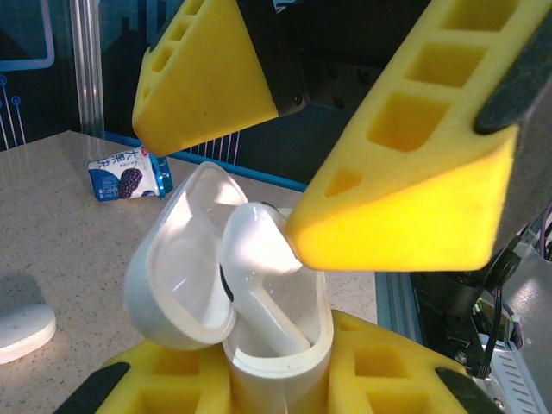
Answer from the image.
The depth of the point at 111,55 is 738 mm.
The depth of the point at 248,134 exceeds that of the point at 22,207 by 260 mm.
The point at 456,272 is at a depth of 421 mm.
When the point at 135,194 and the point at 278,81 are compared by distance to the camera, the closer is the point at 278,81.
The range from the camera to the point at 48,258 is 408 mm.
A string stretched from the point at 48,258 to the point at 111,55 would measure 524 mm.
